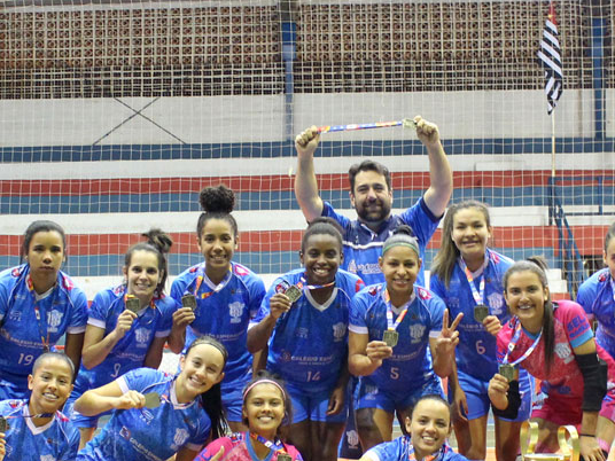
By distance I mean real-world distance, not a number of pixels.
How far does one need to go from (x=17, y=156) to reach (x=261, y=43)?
5.34m

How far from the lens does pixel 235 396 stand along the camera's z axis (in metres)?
5.69

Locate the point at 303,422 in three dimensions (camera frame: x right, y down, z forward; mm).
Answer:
(-21, 1002, 5514)

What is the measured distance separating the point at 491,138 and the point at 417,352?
1628cm

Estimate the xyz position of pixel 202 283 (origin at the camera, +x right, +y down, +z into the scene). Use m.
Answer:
(-0.57, 0.29, 5.78)

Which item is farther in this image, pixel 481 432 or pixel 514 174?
pixel 514 174

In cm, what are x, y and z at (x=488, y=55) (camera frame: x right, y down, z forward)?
(347, -335, 2092)

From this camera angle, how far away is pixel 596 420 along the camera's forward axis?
203 inches

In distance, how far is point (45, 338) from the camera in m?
5.58

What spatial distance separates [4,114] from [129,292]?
17.1m

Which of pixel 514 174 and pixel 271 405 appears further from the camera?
pixel 514 174

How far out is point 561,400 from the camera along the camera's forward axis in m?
5.38

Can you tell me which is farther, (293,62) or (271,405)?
(293,62)

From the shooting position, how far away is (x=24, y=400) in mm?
5286

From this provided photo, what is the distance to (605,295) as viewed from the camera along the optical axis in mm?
5901

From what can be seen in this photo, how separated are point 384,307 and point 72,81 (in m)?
17.2

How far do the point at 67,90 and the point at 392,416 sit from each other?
56.2 feet

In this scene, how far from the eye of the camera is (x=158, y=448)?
5.20 metres

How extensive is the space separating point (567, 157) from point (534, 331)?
16.5 meters

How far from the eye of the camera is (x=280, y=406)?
4.95 m

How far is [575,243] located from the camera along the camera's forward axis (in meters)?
19.3
